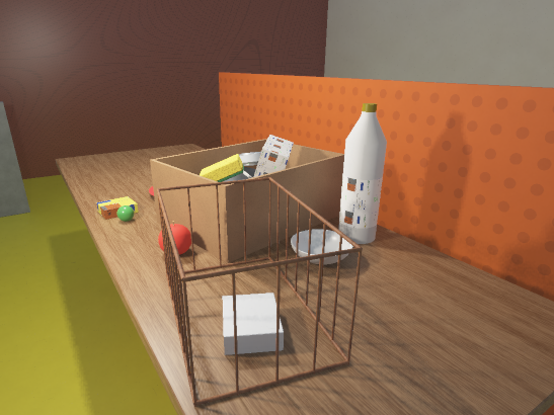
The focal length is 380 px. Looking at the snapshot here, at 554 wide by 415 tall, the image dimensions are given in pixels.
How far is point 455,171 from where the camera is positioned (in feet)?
3.239

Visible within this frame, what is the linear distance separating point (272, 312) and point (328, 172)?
1.573 feet

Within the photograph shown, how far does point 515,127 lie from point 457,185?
19.1 centimetres

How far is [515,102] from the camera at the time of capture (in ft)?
2.774

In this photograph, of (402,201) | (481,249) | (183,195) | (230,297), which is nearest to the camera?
(230,297)

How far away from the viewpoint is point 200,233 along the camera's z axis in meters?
0.851

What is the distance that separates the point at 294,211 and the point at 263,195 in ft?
0.387

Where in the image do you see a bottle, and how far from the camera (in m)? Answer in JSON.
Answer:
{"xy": [363, 177], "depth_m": 0.838}

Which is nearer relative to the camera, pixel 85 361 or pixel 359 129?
pixel 359 129

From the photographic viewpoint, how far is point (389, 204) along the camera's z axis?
3.891 ft

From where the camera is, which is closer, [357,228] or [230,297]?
[230,297]

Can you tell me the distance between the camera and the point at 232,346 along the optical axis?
0.540 metres

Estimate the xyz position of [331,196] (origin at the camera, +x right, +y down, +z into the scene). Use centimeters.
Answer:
(14.3, -2.8, 101.1)

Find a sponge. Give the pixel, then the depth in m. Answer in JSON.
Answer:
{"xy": [224, 169], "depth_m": 0.894}

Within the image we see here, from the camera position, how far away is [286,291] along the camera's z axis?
704mm

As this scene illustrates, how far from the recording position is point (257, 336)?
0.540m

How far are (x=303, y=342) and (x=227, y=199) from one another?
31.5cm

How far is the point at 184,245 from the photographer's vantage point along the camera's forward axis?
80.4 centimetres

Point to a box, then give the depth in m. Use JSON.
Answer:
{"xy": [273, 156], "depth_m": 0.886}

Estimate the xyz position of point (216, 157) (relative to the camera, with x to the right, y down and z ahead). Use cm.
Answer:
(-17.2, -14.1, 107.0)
